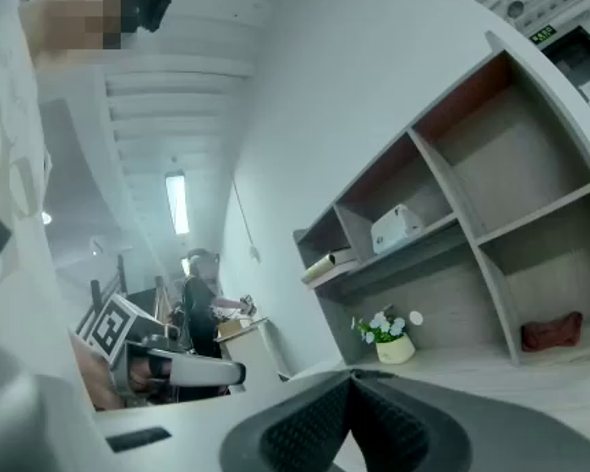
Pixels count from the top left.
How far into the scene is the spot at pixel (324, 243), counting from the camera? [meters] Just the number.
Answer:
0.917
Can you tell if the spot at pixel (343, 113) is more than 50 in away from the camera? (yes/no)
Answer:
no
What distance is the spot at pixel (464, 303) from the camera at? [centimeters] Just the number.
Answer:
40.6
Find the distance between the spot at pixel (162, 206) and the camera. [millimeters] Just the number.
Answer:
2594
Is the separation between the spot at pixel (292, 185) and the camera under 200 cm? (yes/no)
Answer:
yes
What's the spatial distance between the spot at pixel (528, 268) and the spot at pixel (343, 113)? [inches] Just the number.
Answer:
30.9
